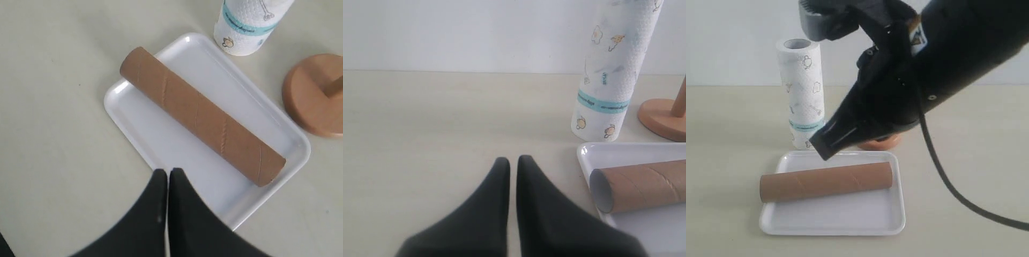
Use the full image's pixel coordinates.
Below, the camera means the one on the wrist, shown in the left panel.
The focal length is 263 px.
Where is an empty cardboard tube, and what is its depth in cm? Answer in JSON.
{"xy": [201, 115], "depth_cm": 34.1}
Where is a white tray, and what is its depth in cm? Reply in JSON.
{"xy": [155, 144], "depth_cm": 37.9}
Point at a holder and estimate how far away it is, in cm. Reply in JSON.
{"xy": [316, 97], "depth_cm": 38.2}
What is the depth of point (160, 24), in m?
0.438
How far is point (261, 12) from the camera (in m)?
0.320
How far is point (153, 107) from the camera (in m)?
0.395
